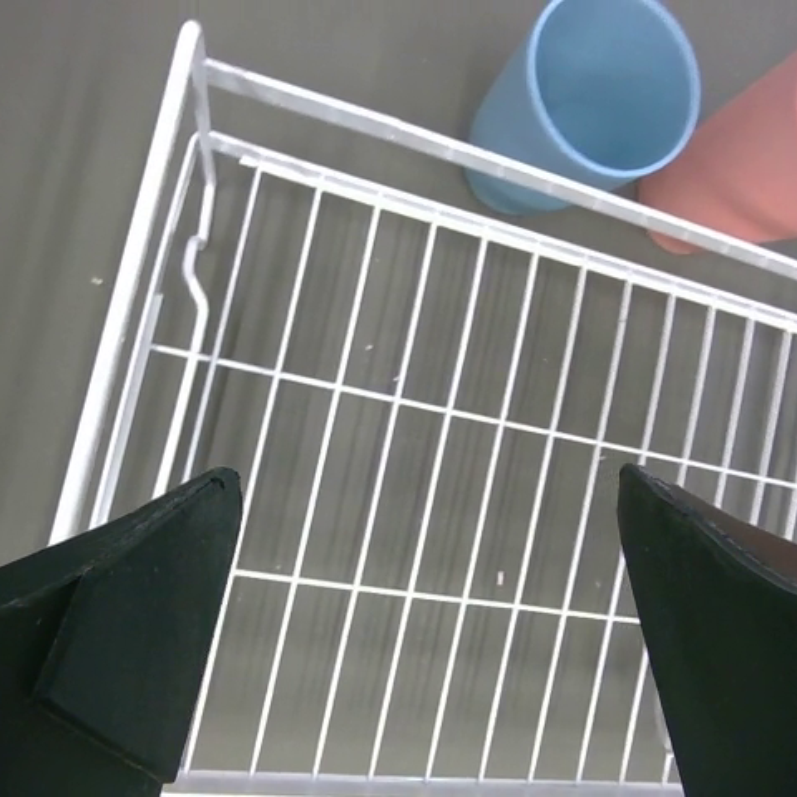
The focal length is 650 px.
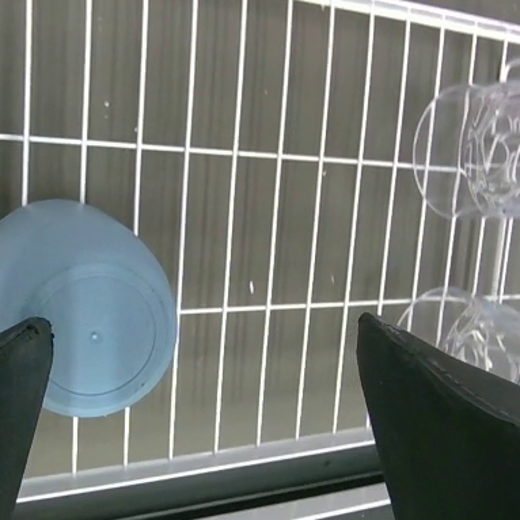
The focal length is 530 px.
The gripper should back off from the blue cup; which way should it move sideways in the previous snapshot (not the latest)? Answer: Left
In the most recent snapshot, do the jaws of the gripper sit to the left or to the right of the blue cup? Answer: Right
